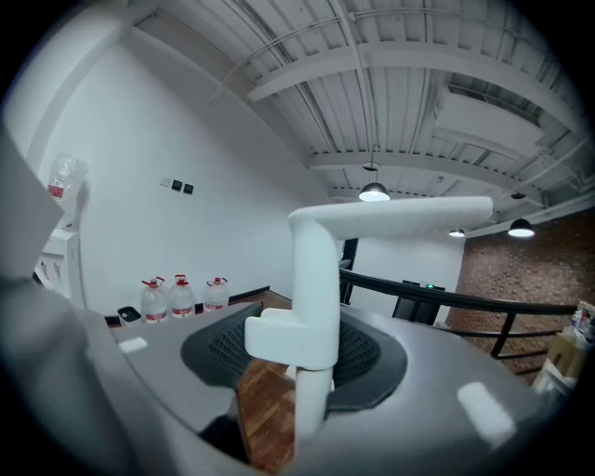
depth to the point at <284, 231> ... 8.8 ft
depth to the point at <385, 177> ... 9.7 ft
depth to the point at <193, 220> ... 4.2 ft
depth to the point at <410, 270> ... 14.3 ft
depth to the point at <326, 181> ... 12.9 ft
